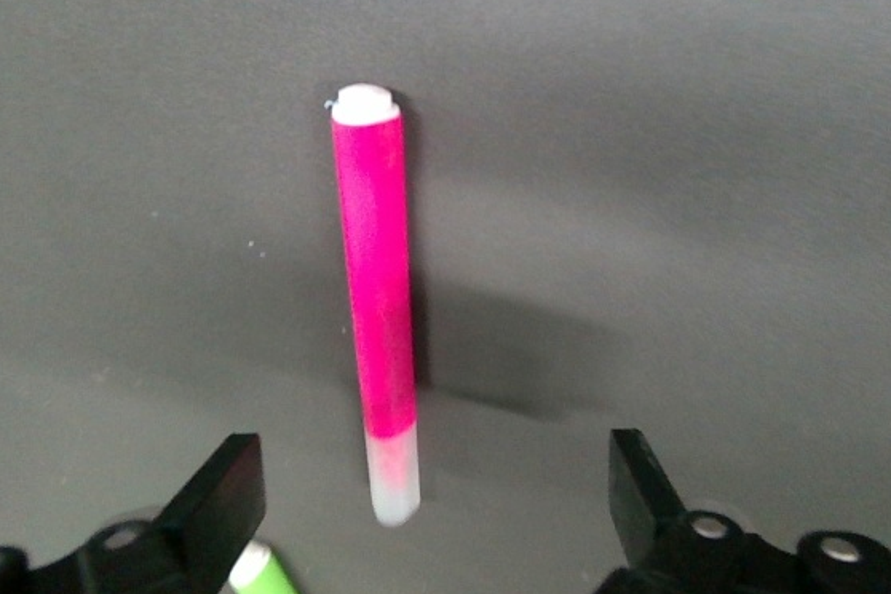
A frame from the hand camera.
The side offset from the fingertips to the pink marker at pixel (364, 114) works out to 1.4 centimeters left.
